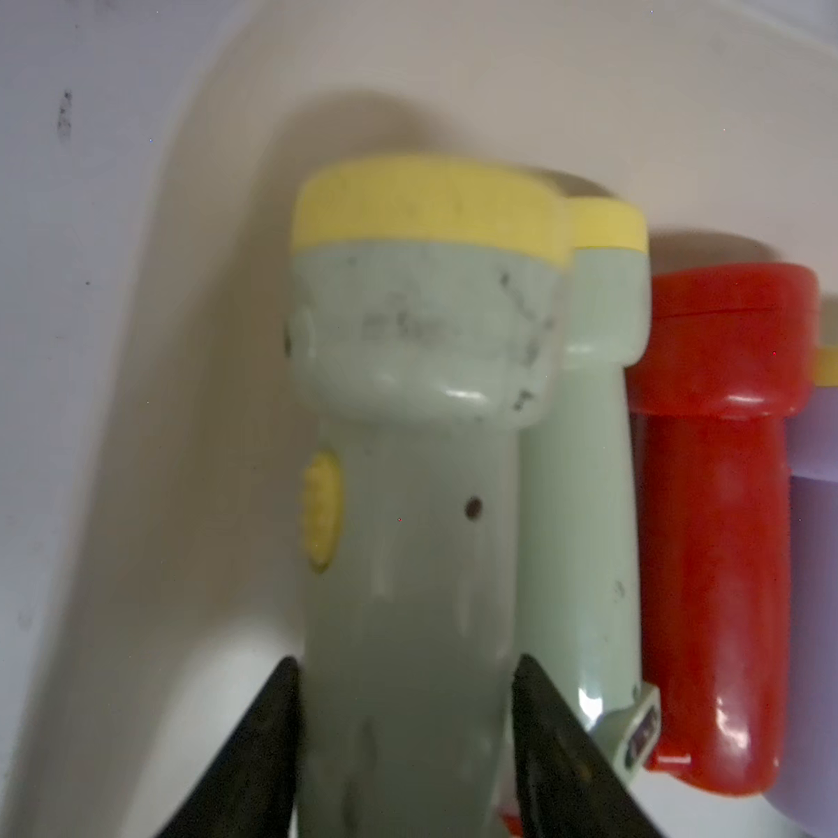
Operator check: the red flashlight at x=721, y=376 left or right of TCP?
Right.
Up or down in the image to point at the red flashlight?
Up.
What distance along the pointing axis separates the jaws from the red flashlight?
About 4.1 centimeters.
